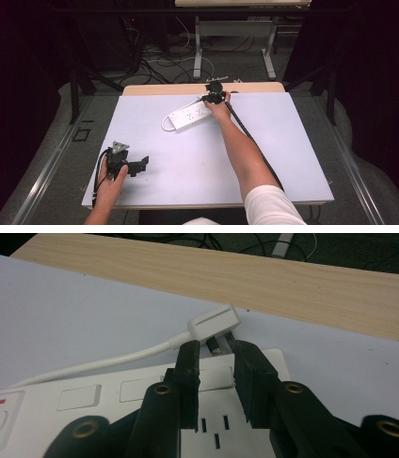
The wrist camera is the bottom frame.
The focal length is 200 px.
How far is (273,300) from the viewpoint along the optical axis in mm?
208

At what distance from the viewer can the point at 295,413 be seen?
2.41 inches

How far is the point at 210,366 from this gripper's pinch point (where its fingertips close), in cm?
1.9

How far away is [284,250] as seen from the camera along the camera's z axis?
1139 millimetres

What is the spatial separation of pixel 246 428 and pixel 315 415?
0.182 ft

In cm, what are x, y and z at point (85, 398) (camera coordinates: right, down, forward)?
(-7.4, 3.4, 13.2)

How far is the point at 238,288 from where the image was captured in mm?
222

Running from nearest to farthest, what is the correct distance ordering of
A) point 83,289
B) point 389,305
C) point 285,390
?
point 285,390 < point 389,305 < point 83,289

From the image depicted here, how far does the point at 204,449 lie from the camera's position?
10.8 cm

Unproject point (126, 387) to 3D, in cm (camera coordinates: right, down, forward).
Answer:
(-4.7, 2.7, 13.3)

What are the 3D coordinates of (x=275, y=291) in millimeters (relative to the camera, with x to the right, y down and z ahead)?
(80, -57, 213)

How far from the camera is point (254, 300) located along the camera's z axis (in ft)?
0.693

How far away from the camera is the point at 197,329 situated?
137mm

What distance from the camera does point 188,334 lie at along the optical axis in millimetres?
147

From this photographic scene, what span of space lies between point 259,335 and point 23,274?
306 mm

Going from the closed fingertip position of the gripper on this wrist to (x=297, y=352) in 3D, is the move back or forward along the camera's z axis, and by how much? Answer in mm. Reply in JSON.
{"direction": "forward", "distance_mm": 39}

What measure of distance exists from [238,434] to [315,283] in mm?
181

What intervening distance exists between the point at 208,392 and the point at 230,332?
2.10 inches

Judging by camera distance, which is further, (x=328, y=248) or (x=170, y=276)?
(x=328, y=248)

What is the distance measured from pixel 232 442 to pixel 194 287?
0.173 meters

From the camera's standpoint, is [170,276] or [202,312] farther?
[170,276]

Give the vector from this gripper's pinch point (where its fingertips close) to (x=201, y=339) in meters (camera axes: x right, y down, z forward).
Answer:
(-0.008, -0.013, 0.025)

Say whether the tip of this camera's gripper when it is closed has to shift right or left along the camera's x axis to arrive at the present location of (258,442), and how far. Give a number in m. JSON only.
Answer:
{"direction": "right", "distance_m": 0.022}

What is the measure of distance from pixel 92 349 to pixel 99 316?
0.124 ft

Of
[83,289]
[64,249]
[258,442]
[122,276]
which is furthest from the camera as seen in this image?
[64,249]

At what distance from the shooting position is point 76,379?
0.141 m
